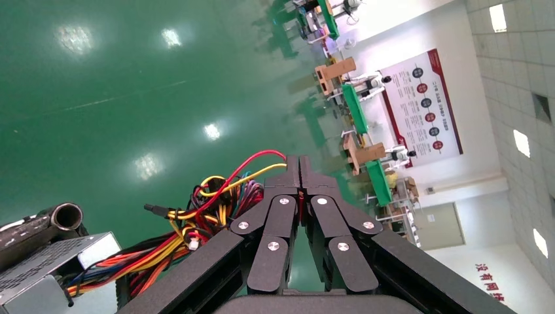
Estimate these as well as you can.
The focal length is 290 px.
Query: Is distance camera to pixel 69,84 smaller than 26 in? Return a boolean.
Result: False
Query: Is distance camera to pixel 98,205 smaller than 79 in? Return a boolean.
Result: True
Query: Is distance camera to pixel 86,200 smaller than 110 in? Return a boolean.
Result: True
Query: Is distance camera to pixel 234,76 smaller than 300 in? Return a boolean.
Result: True
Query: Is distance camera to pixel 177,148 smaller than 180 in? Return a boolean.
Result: True
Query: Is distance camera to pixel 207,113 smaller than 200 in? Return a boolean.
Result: True
